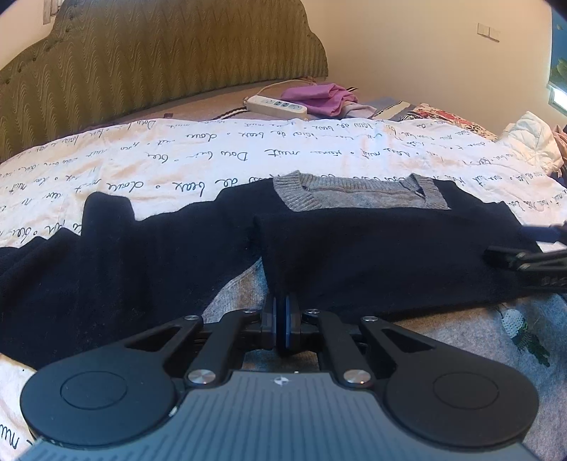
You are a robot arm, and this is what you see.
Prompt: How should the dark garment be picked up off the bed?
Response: Pinch a fold of the fabric gently and lift it slowly so it doesn't snag or drag the bedding.

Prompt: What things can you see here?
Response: Bed, headboard, dark garment, patterned bedding, power strip, purple cloth, black gripper

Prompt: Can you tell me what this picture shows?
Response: A black two-fingered gripper is at a dark piece of clothing spread on a bed with pale patterned bedding and an olive headboard behind it.

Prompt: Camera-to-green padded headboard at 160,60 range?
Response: 66 centimeters

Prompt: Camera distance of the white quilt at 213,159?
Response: 31 centimeters

